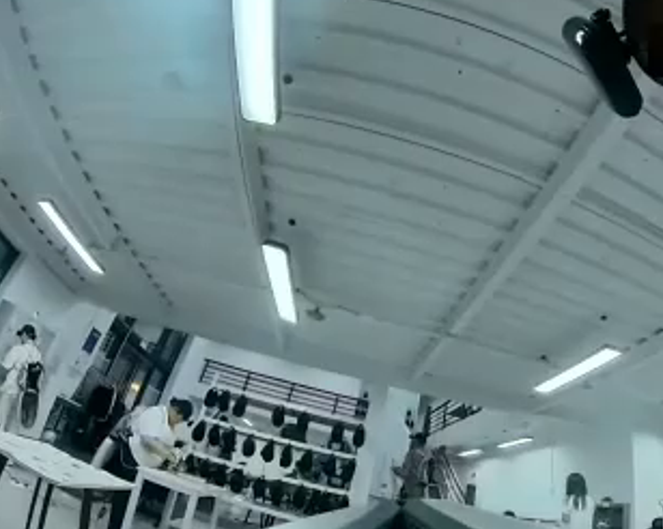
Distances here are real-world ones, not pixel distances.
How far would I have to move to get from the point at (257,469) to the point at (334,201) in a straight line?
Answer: 3.05 meters.
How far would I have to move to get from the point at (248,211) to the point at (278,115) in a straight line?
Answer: 1.01 meters.
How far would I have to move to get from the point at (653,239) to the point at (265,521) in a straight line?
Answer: 5.09 meters.
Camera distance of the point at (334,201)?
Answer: 2.59 meters.
